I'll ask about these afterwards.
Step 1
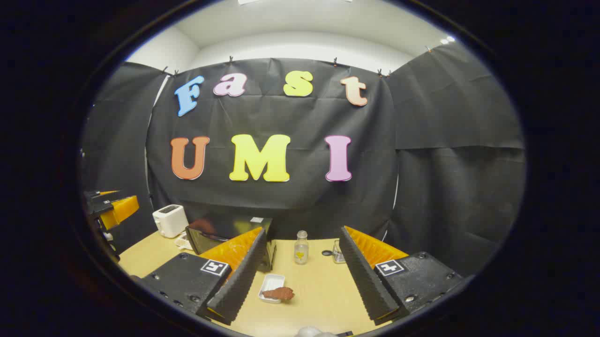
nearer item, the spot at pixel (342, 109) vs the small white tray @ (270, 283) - the small white tray @ (270, 283)
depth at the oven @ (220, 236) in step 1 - 429 mm
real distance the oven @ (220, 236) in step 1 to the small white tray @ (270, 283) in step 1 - 264 mm
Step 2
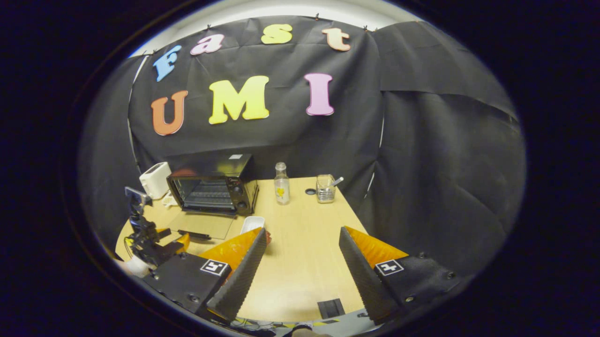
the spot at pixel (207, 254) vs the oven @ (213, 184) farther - the oven @ (213, 184)
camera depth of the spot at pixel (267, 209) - 579 mm
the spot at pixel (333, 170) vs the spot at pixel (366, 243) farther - the spot at pixel (333, 170)
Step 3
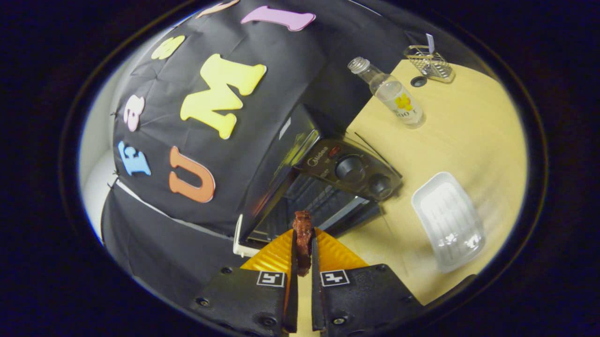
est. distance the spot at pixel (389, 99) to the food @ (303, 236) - 274 mm
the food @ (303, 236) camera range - 113 mm
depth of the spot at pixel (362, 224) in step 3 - 275 mm
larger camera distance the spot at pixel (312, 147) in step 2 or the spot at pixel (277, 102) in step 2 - the spot at pixel (312, 147) in step 2
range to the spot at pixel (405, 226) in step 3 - 192 mm
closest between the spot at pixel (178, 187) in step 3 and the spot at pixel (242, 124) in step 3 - the spot at pixel (242, 124) in step 3
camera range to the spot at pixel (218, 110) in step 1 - 814 mm
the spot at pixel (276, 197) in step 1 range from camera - 851 mm
